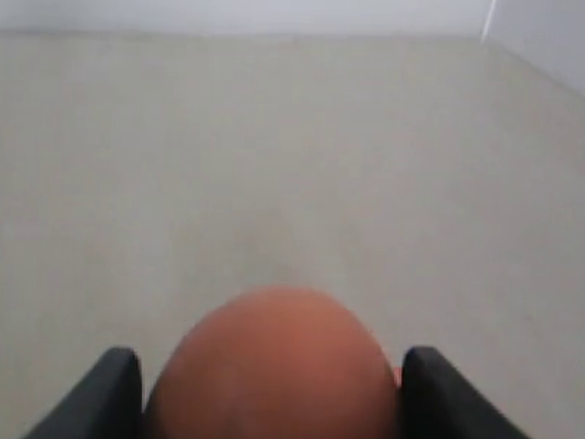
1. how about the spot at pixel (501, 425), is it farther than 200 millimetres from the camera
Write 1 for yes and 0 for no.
0
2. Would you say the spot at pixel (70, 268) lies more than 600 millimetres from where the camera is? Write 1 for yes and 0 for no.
0
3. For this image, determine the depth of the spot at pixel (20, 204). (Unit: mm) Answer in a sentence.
I'd say 389 millimetres.
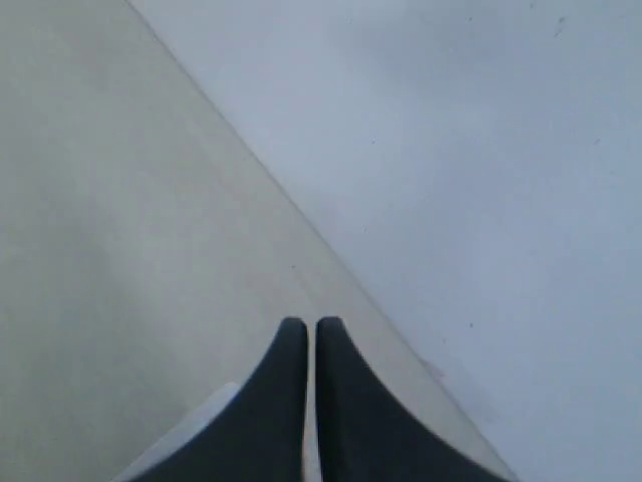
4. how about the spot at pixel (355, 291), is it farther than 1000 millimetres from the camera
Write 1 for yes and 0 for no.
0
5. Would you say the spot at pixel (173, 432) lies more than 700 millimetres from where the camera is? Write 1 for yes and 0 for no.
0
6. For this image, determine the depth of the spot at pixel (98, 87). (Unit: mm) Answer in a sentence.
I'd say 454 millimetres.
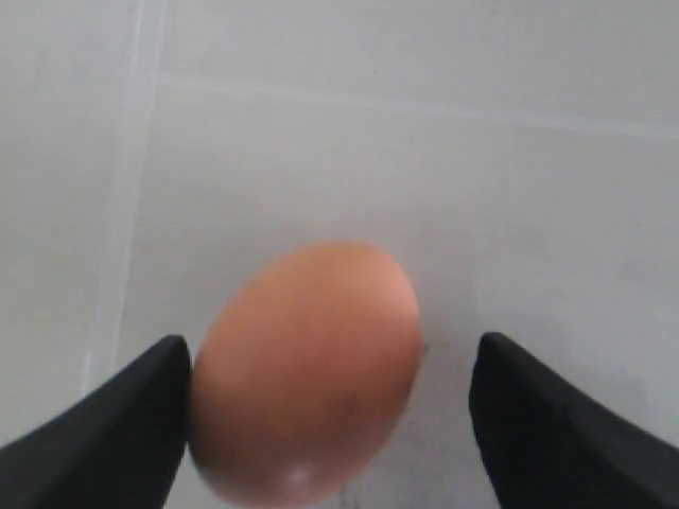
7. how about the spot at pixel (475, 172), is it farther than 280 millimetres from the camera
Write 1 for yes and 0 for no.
0
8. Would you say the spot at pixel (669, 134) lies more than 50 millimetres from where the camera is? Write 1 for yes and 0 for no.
1
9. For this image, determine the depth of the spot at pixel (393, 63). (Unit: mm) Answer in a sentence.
I'd say 147 millimetres.
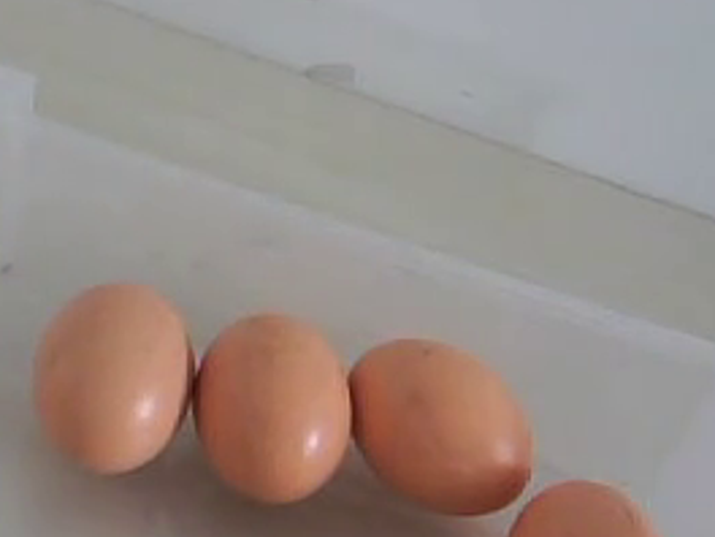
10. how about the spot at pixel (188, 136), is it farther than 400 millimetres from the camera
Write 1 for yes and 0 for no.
1
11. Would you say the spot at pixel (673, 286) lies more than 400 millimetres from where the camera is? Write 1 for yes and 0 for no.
1
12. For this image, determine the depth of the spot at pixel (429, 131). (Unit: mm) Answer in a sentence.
I'd say 563 millimetres.
